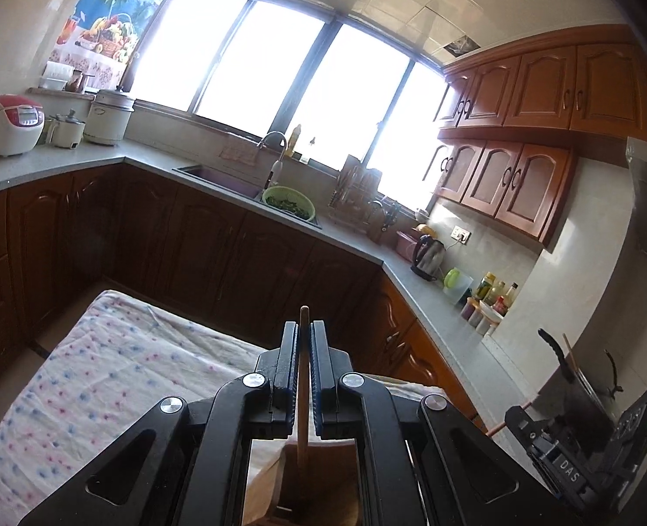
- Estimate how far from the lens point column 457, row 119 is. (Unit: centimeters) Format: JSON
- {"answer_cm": 135}
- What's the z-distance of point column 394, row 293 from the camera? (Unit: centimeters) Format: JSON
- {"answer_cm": 117}
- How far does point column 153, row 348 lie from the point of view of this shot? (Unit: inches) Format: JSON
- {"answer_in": 13}
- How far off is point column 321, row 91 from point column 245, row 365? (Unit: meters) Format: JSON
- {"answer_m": 1.91}
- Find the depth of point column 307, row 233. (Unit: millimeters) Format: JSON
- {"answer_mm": 1274}
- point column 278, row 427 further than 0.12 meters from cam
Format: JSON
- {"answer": false}
